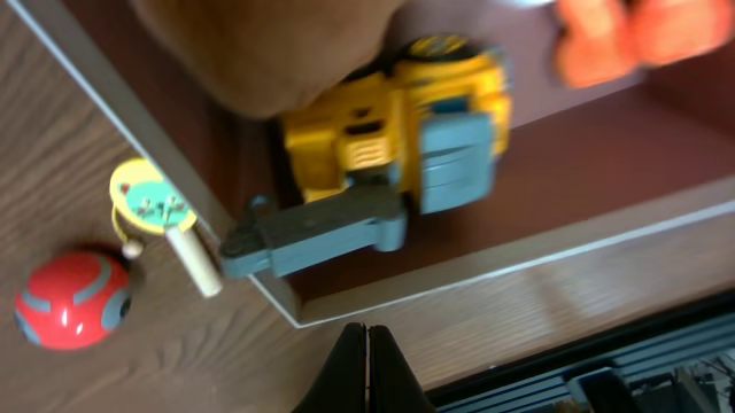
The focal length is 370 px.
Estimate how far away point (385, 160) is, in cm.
13.8
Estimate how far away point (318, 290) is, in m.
0.17
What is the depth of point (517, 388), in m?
0.35
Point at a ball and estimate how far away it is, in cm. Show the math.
Location: (72, 303)
Endpoints: (72, 254), (72, 349)
Size in pixels = 349 - 254 = 95 px
True size ≈ 5.7 cm
Depth = focal length * true size / size in pixels = 370 * 5.7 / 95 = 22.2 cm
